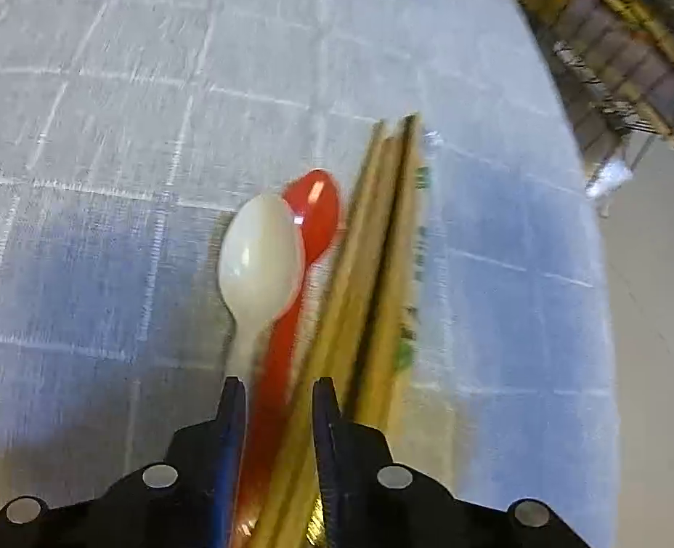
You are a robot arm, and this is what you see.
the spot at (139, 355) depth ... 6 in
estimated depth of the spot at (597, 78) ... 18 in
the spot at (330, 222) depth value ... 8 in
camera-nearest of the spot at (45, 20) and the spot at (602, 45) ... the spot at (45, 20)
viewer distance to the spot at (560, 363) ... 9 in
point-to-point distance the spot at (560, 363)–the spot at (578, 296) ... 2 in
depth to the spot at (578, 296) ... 11 in
